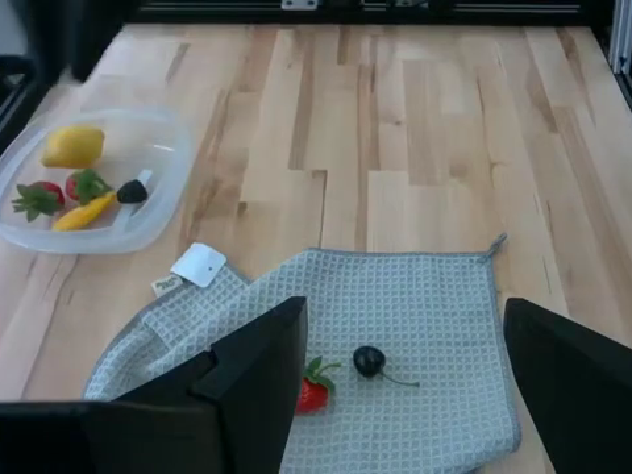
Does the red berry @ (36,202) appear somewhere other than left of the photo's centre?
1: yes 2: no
2
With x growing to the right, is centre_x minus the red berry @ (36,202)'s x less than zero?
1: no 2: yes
1
